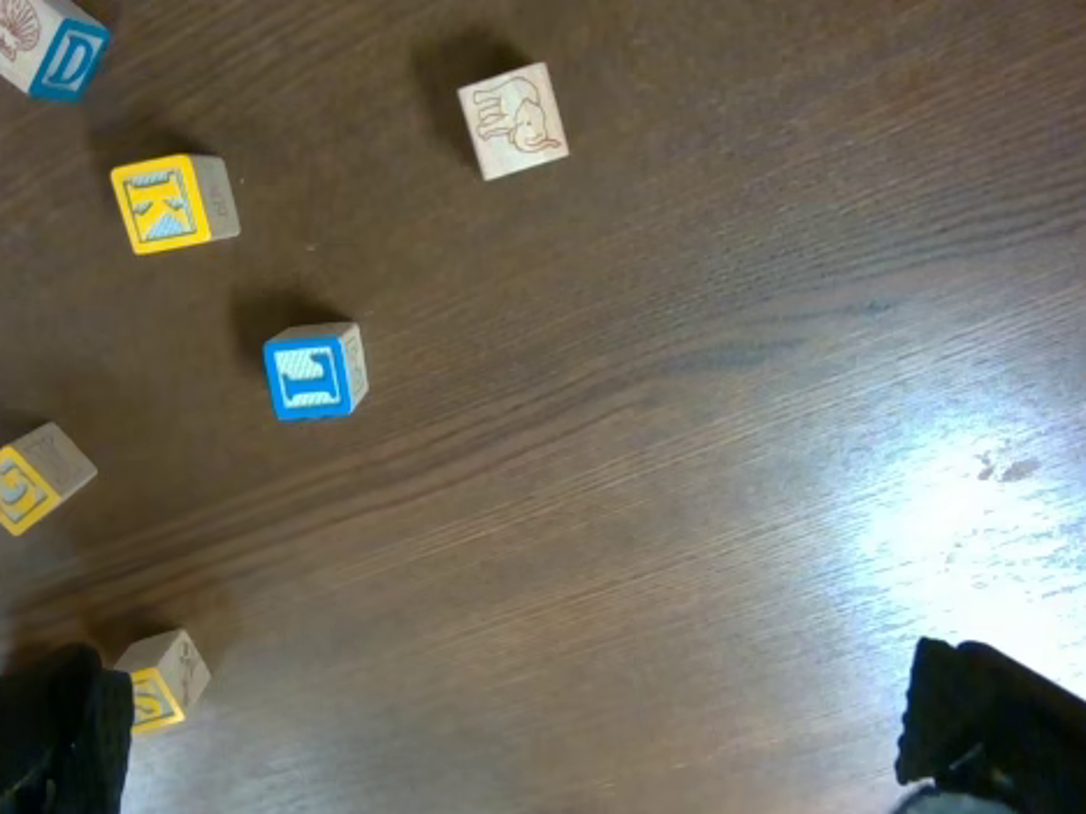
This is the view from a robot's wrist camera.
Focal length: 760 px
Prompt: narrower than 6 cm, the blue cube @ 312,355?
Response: yep

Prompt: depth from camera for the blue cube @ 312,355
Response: about 27.8 cm

